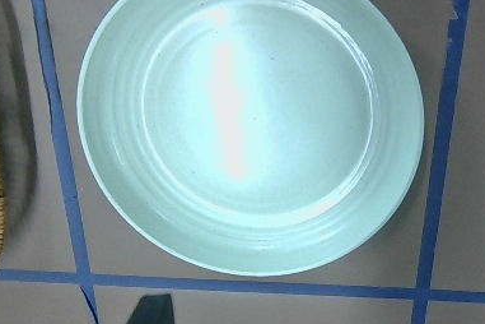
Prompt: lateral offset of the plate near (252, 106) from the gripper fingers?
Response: left: 5.0 centimetres

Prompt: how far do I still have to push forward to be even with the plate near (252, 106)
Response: 20.4 centimetres

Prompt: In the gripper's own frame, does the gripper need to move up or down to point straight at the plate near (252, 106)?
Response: up

